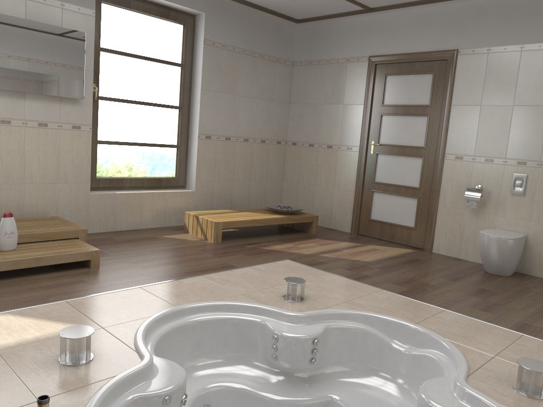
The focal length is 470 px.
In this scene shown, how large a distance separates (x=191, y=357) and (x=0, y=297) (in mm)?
1203

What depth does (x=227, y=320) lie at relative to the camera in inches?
116

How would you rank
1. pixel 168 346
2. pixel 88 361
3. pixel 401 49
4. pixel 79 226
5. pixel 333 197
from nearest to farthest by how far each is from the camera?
pixel 88 361 → pixel 168 346 → pixel 79 226 → pixel 401 49 → pixel 333 197

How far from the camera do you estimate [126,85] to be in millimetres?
4933

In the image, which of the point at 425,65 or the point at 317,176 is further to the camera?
the point at 317,176

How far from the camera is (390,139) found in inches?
214

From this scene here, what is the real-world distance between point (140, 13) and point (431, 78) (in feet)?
10.4

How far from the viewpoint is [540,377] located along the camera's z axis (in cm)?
214

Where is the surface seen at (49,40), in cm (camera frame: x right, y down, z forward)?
(-193, -142, 408)

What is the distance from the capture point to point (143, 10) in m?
4.91

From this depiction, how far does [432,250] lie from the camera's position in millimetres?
5099

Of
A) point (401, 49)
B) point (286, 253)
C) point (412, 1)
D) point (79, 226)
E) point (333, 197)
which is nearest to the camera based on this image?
point (79, 226)

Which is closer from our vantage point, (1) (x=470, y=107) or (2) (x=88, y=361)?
(2) (x=88, y=361)

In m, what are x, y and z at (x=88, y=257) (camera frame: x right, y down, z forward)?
(-1.37, 0.41, 3.52)

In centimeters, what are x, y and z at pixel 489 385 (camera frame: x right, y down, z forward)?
(103, 86, 223)

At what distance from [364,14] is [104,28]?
290cm

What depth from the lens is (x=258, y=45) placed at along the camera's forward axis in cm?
590

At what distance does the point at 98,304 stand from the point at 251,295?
99 cm

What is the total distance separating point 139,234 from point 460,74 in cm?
367

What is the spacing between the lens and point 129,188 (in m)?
5.13

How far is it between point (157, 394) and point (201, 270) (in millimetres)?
1722

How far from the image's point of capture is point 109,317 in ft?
8.75

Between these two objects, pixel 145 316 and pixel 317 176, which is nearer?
pixel 145 316
